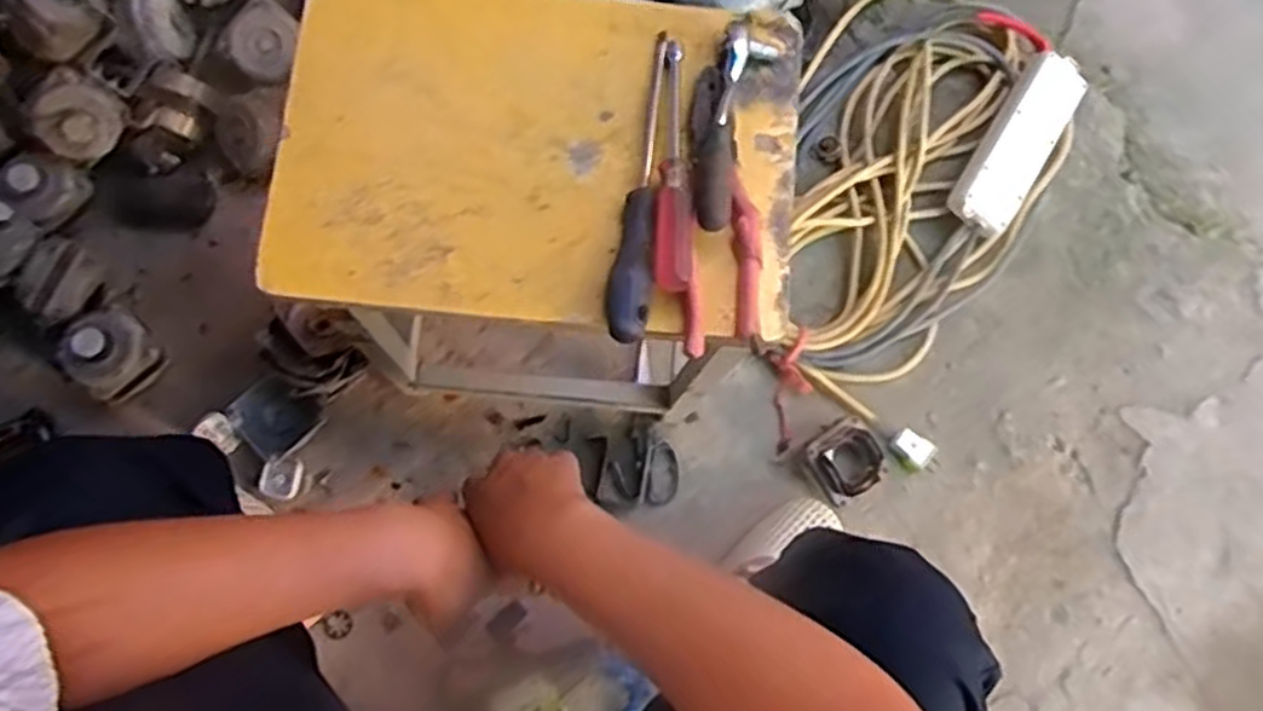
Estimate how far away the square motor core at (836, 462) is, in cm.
97.4
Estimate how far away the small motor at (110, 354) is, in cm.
90.6
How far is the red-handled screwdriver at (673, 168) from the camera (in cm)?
55.4
